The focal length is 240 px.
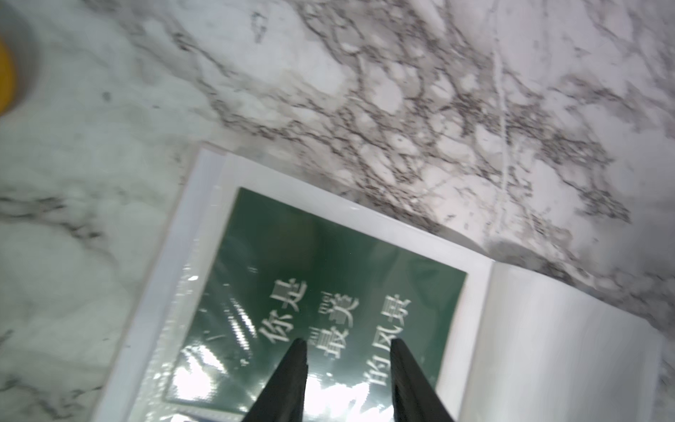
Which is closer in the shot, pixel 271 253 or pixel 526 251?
pixel 271 253

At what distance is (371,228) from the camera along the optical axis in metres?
0.136

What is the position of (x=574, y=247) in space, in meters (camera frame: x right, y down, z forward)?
(0.190, 0.027, 0.186)

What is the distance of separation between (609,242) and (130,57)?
353 millimetres

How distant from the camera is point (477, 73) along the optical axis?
170mm

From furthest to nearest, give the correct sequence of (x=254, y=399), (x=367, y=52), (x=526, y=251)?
(x=526, y=251) → (x=367, y=52) → (x=254, y=399)

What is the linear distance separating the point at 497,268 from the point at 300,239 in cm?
13.0

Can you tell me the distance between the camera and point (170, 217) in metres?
0.121

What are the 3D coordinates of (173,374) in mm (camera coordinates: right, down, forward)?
(-77, 71, 113)

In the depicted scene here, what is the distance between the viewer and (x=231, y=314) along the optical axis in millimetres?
117

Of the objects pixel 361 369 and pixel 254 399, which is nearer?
pixel 254 399

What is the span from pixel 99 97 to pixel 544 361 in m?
0.297

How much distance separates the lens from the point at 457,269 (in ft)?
0.481

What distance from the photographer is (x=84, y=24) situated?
4.56 inches

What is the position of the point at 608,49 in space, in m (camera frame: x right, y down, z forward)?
(0.237, -0.134, 0.205)

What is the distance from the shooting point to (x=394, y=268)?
0.137 meters

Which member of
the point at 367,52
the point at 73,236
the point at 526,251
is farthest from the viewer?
the point at 526,251

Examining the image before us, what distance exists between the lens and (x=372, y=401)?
0.133m

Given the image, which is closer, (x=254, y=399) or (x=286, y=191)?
(x=254, y=399)

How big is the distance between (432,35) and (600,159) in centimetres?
17.7

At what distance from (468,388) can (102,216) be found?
22.5 centimetres

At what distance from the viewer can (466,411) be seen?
5.88 inches

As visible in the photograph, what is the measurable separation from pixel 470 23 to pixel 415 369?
209 millimetres
